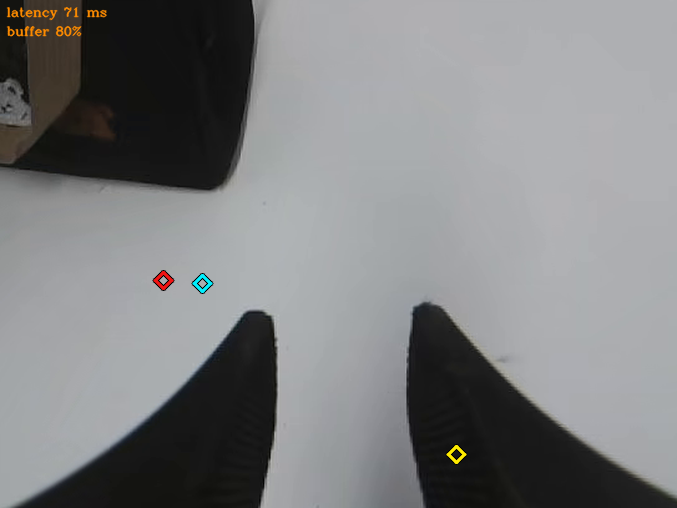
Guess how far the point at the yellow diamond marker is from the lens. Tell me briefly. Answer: From the lens, the point at the yellow diamond marker is about 84 mm away.
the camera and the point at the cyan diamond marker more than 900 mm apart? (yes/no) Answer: no
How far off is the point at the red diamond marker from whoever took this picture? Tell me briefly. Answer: The depth of the point at the red diamond marker is 407 mm.
